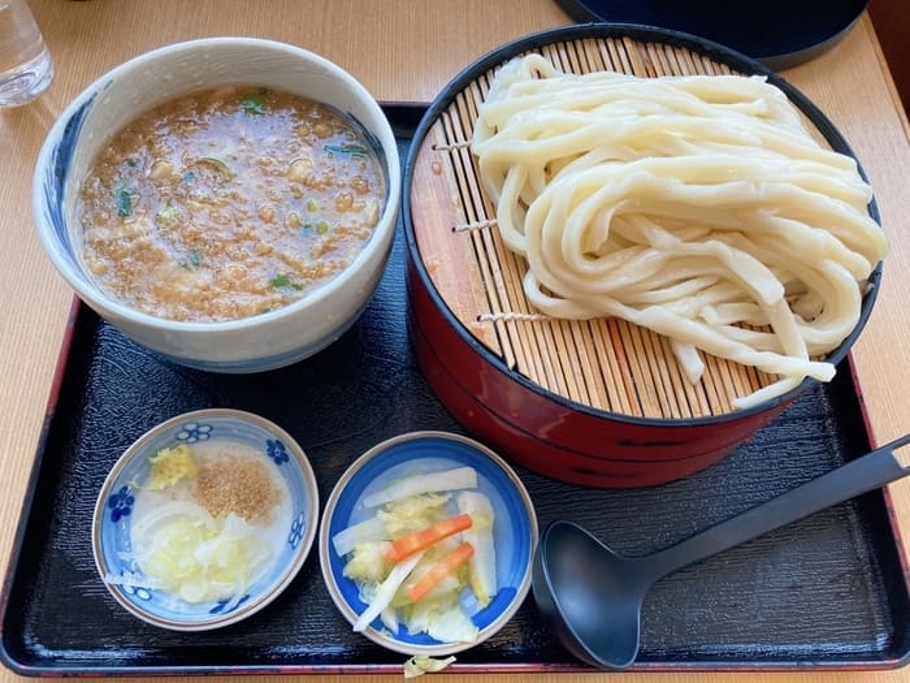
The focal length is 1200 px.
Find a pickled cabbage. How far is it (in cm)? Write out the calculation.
Location: (407, 571)
Edge pixels: (415, 673), (436, 472)
Size in the image = √((436 − 415)² + (673 − 472)²) = 202 px
Physical size ≈ 8.6 cm
Distance = focal length × physical size / size in the image = 1200 × 8.6 / 202 = 51.1 cm
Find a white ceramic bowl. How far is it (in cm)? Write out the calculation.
Location: (173, 82)
Edge pixels: (105, 74), (337, 337)
Size in the image = √((337 − 105)² + (337 − 74)²) = 351 px
Physical size ≈ 15.1 cm
Distance = focal length × physical size / size in the image = 1200 × 15.1 / 351 = 51.6 cm
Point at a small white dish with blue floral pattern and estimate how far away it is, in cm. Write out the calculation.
Location: (131, 492)
Edge pixels: (108, 588), (300, 450)
Size in the image = √((300 − 108)² + (588 − 450)²) = 236 px
Physical size ≈ 10.2 cm
Distance = focal length × physical size / size in the image = 1200 × 10.2 / 236 = 51.9 cm
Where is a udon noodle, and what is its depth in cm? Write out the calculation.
Location: (679, 215)
Edge pixels: (480, 117), (858, 297)
Size in the image = √((858 − 480)² + (297 − 117)²) = 419 px
Physical size ≈ 17.3 cm
Distance = focal length × physical size / size in the image = 1200 × 17.3 / 419 = 49.5 cm
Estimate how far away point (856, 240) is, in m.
0.499
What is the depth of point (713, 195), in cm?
48.2
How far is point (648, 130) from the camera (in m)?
0.500
